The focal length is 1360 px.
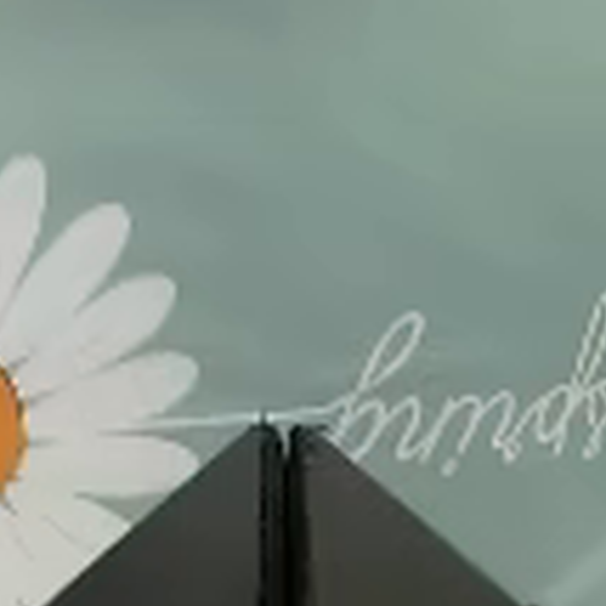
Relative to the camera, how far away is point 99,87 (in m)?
0.290

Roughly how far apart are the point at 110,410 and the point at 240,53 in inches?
3.35

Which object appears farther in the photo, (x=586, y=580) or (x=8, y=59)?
(x=586, y=580)

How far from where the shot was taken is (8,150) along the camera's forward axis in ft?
0.921

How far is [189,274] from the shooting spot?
305 mm

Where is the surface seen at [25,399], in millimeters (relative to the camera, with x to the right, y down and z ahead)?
(-58, 20, 288)

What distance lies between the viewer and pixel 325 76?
31.9 centimetres

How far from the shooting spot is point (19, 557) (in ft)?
0.952

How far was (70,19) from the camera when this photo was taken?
0.285 meters

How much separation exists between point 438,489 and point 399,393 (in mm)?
29

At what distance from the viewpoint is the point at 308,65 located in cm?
31.6

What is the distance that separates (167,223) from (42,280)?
3.1 centimetres

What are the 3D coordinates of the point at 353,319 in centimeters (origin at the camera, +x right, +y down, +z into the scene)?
(1.2, 0.4, 32.9)

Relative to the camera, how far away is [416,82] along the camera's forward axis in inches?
13.10

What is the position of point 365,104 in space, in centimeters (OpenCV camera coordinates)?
(1.5, -4.8, 32.6)

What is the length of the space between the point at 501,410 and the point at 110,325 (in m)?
0.113

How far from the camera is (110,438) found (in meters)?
0.298
